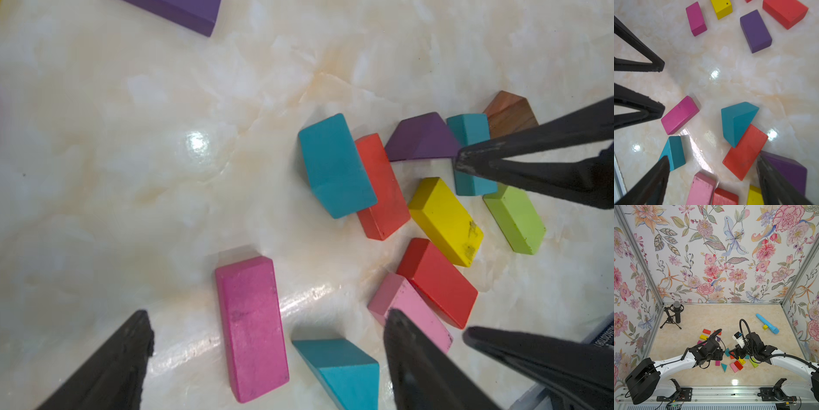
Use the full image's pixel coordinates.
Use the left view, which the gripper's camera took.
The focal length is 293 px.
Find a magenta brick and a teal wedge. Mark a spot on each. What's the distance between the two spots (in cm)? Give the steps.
Magenta brick: pixel (251, 328), depth ~ 14.7 cm
Teal wedge: pixel (344, 373), depth ~ 14.8 cm
Offset in the image plane ~ 5.2 cm
Depth offset = 14.8 - 14.7 = 0.1 cm
Distance = sqrt(offset in the image plane**2 + depth offset**2) = sqrt(5.2**2 + 0.1**2) = 5.2 cm
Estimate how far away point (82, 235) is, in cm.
13.6
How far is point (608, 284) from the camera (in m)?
0.319
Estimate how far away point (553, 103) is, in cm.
30.8
